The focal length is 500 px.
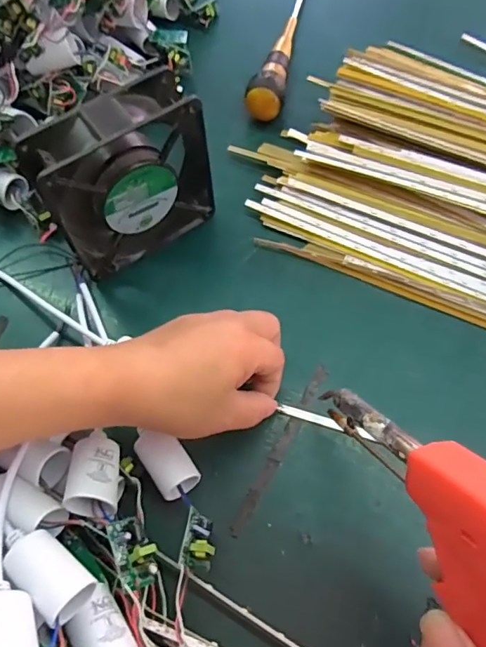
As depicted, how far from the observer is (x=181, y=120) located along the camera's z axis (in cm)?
34.7

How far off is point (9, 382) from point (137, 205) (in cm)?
17.5

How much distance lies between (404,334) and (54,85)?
365mm

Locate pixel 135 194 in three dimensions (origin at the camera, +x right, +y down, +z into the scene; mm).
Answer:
(-76, -91, 368)

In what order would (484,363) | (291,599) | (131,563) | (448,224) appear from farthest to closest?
(448,224) > (484,363) > (291,599) > (131,563)

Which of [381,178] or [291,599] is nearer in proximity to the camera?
[291,599]

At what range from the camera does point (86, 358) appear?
27.3cm

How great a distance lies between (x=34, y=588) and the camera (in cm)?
24.1

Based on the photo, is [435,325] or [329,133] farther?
[329,133]

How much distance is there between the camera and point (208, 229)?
437mm

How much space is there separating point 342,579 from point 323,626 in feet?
0.097

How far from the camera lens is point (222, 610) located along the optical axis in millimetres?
298

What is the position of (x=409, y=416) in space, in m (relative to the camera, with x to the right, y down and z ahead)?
(0.122, 0.069, 0.364)

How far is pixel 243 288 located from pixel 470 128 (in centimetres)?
23.0

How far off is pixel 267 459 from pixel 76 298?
196mm

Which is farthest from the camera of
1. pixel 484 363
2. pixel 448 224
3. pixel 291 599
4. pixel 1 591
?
pixel 448 224

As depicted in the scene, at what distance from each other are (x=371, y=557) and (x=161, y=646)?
137 mm

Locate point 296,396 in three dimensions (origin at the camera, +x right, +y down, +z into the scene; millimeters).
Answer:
(39, 54, 363)

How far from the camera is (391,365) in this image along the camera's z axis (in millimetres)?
374

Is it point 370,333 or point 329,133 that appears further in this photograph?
point 329,133

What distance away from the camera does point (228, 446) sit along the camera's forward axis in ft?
1.128

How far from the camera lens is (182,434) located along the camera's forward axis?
28.7cm

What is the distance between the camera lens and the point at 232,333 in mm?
308
